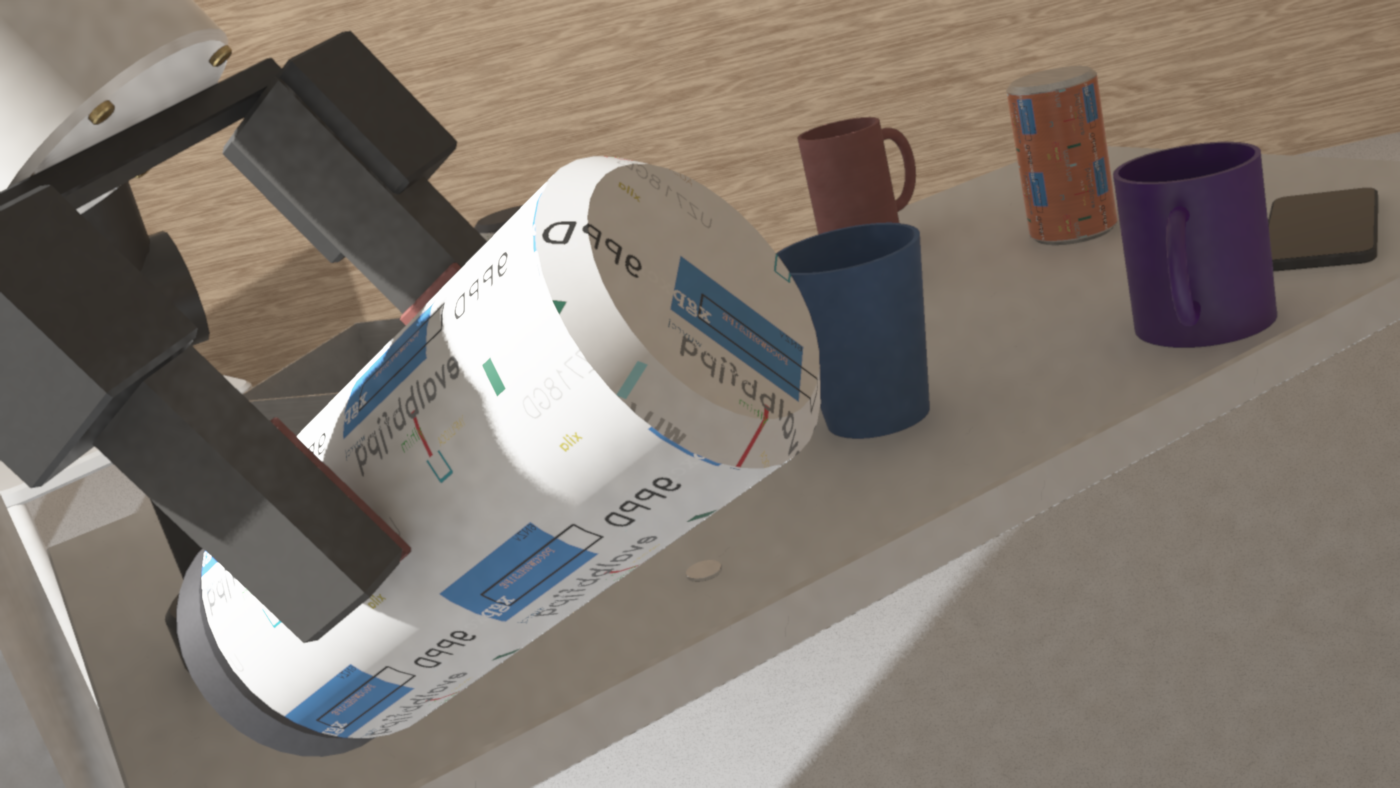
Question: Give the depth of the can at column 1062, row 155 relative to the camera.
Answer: The camera is 40.3 inches from the can at column 1062, row 155.

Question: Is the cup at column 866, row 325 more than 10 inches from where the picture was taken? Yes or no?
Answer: Yes.

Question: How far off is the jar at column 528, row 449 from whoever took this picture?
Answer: About 9.0 inches.

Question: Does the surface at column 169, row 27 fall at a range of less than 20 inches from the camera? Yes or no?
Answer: Yes.

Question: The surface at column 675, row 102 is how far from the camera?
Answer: Depth: 147.1 inches.

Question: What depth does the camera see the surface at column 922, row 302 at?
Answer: About 31.3 inches from the camera.

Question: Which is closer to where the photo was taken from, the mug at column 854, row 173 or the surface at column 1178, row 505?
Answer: Looks like the mug at column 854, row 173.

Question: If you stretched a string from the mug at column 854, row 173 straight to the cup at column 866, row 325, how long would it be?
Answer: They're about 14.6 inches apart.

